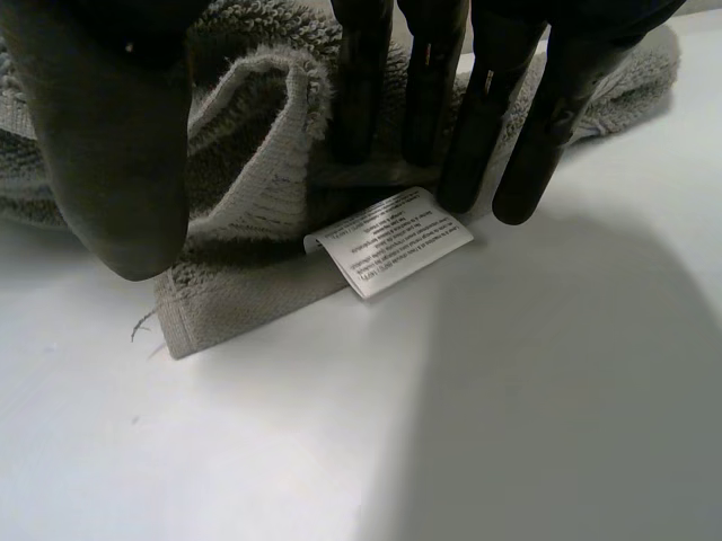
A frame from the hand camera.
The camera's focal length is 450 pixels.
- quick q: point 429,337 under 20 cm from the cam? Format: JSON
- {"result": true}
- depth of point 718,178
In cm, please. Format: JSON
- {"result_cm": 16.5}
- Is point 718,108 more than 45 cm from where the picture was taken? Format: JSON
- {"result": false}
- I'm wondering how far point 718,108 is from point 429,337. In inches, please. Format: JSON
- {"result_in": 8.1}
